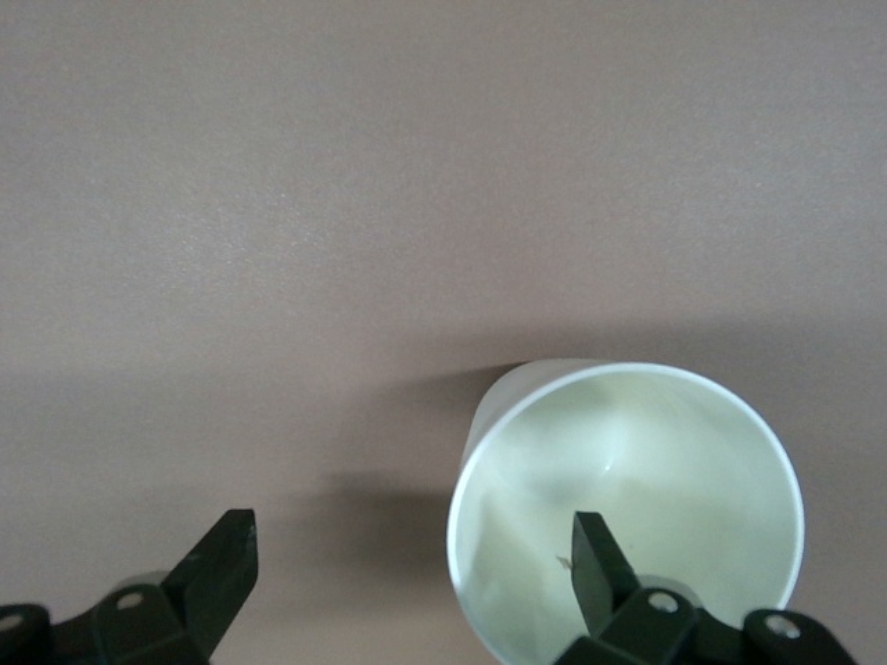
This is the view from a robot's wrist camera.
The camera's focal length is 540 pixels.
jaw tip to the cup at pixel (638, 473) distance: 7.9 cm
